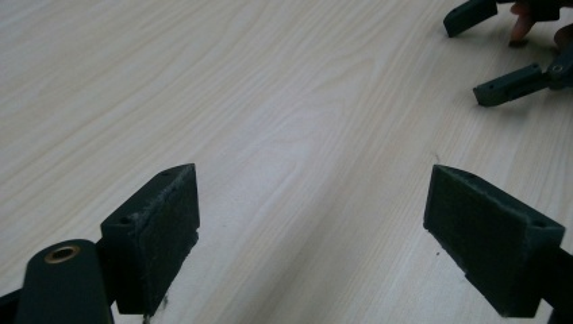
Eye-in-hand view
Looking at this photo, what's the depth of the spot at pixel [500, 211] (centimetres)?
~6.9 cm

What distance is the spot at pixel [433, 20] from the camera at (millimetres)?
~289 mm

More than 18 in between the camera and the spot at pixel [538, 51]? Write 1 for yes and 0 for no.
0

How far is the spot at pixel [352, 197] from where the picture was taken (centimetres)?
~19.0 cm

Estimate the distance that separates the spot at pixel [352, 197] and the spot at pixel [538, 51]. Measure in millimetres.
~243 mm

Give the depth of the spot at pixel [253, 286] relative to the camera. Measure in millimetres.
~161 mm

